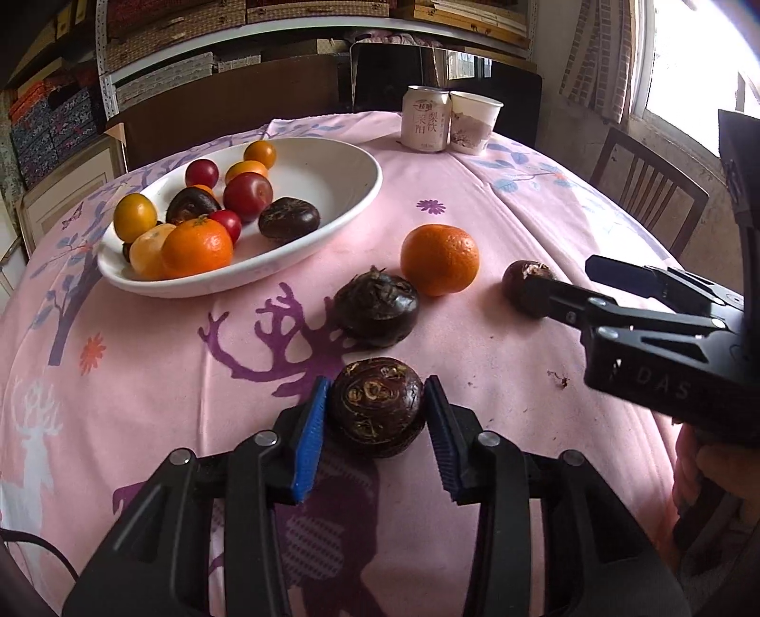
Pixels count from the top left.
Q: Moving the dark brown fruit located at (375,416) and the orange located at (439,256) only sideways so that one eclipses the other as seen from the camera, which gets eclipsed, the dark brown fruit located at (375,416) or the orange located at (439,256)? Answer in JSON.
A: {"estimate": "the orange"}
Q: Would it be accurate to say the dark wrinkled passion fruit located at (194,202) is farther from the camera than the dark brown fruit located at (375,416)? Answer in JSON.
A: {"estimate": "yes"}
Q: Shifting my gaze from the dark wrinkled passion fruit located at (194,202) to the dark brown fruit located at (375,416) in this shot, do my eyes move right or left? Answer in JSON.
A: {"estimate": "right"}
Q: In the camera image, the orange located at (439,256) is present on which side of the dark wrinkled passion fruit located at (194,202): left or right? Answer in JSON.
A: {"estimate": "right"}
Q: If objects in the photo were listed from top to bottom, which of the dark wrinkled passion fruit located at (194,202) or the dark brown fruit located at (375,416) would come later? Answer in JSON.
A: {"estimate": "the dark brown fruit"}
